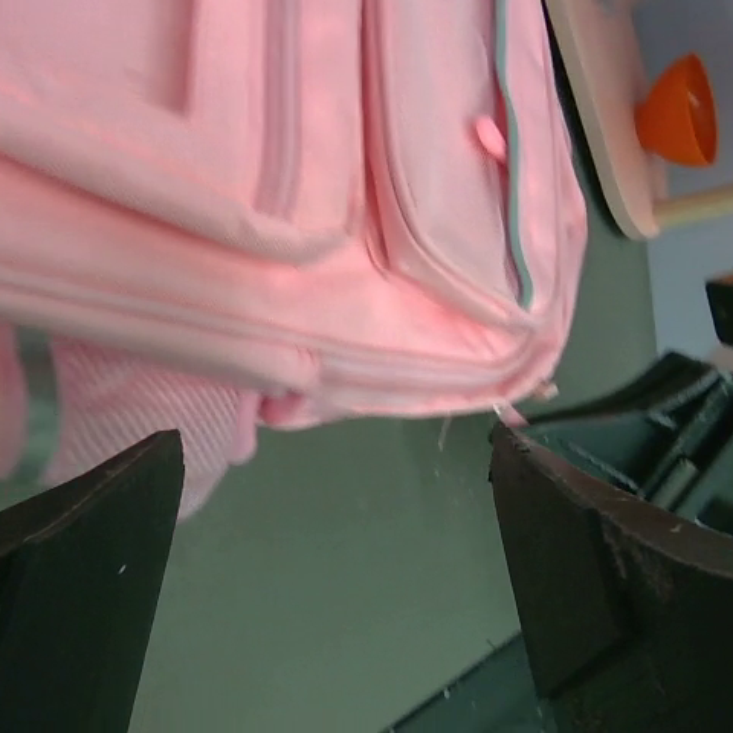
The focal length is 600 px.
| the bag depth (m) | 0.166 |
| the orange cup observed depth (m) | 0.584 |
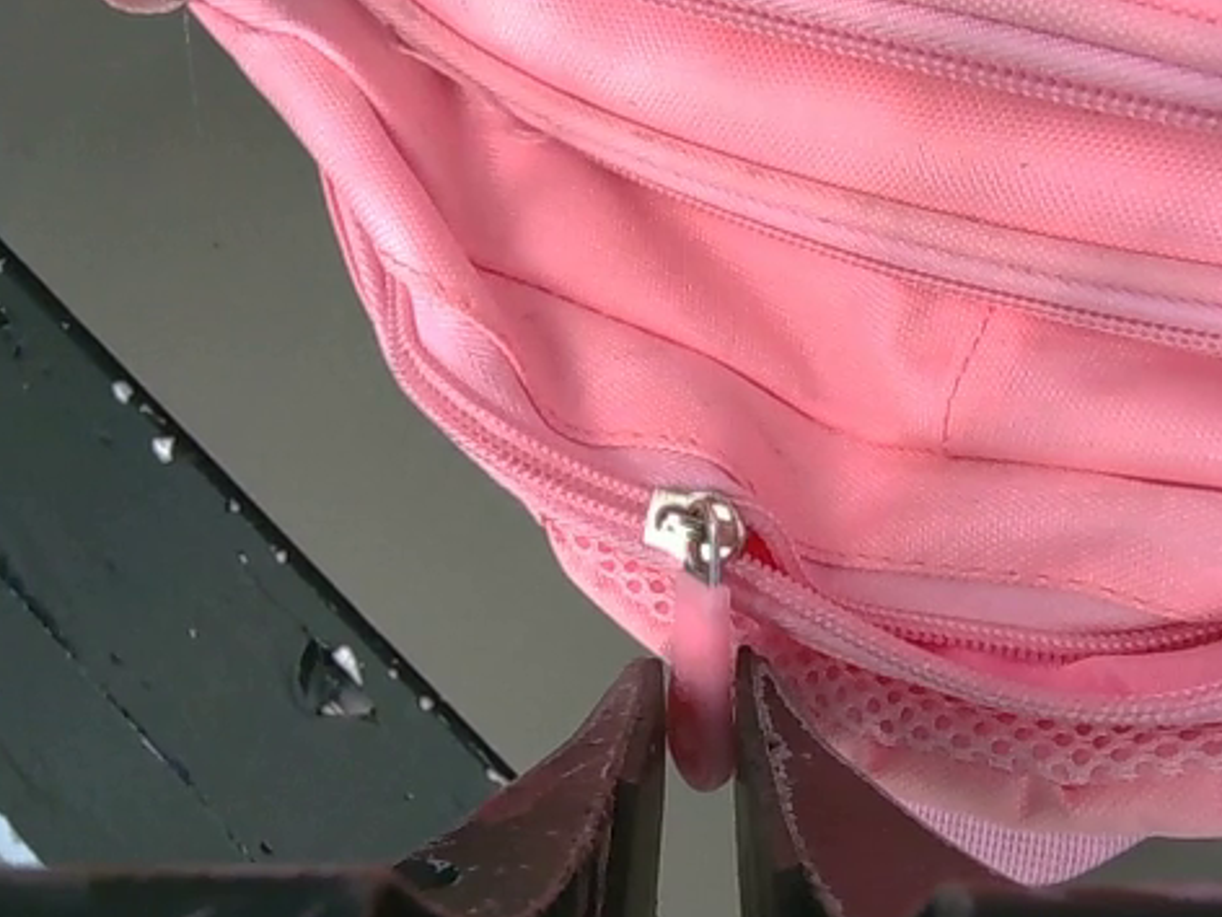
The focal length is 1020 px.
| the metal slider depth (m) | 0.132 |
